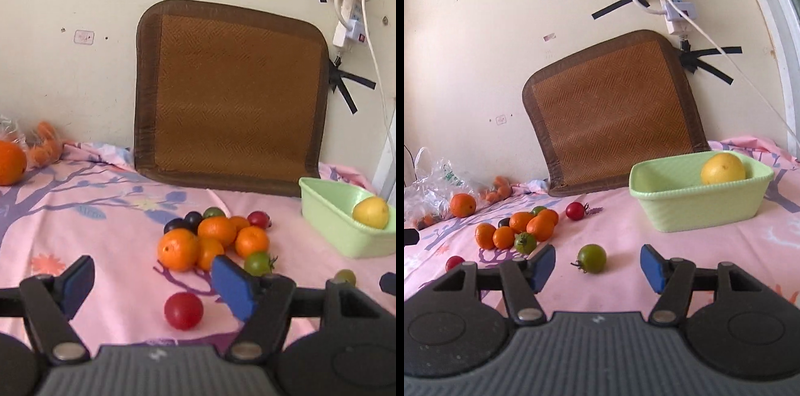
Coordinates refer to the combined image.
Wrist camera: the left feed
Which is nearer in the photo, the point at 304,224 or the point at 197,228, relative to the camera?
the point at 197,228

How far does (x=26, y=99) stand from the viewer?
44.5cm

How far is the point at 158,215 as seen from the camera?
1.194 feet

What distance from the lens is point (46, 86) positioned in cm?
44.6

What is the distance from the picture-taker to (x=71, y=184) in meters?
0.39

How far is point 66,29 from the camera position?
1.349ft

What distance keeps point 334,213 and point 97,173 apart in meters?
0.35

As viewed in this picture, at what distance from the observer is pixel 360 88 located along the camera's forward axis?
0.60 metres

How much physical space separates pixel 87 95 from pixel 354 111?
583 millimetres

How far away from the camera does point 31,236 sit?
0.857 feet

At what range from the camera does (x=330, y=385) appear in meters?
0.05

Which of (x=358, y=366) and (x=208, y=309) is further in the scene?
(x=208, y=309)

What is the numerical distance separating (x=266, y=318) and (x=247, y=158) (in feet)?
1.69

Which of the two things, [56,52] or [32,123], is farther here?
[32,123]

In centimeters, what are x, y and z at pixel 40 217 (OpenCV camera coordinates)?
(-16.7, 2.2, 29.1)

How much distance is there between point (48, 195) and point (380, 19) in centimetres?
78.8

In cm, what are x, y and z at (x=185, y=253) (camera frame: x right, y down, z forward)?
(-1.1, 4.9, 26.1)
